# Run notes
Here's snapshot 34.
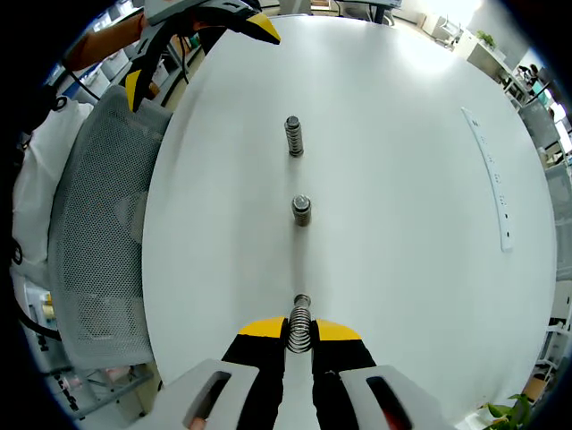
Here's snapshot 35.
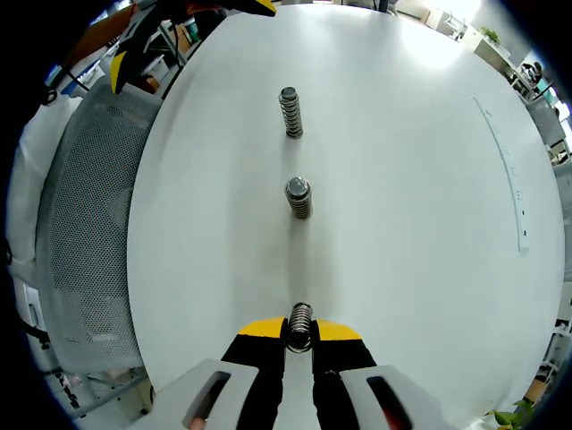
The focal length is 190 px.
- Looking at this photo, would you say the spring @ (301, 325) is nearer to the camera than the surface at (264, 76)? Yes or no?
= yes
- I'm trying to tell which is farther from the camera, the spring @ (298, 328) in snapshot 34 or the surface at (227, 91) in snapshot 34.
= surface at (227, 91) in snapshot 34
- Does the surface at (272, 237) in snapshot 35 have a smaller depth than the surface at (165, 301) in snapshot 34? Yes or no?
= yes
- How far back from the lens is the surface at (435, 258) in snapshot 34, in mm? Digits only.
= 177
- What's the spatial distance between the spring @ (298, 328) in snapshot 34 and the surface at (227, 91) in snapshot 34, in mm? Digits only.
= 332
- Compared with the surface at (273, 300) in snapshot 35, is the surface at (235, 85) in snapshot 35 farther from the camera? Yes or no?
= yes
